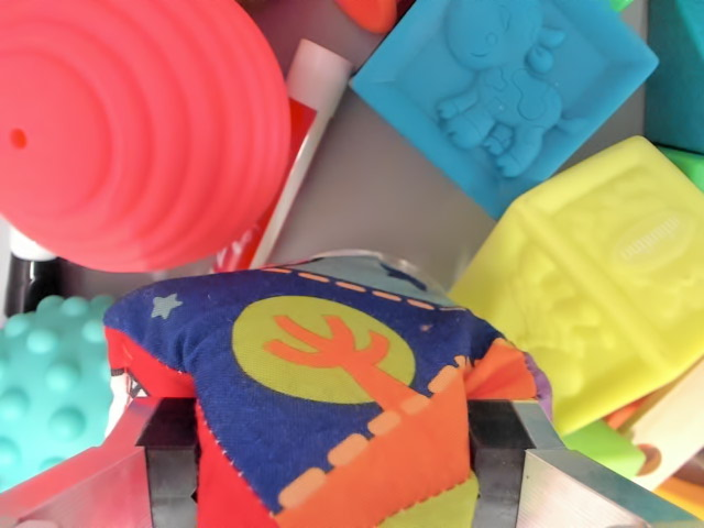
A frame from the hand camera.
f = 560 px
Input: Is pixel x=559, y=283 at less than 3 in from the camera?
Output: No
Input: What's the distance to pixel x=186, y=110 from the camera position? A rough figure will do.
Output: 12 cm
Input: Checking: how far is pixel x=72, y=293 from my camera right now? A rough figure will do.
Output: 20 cm
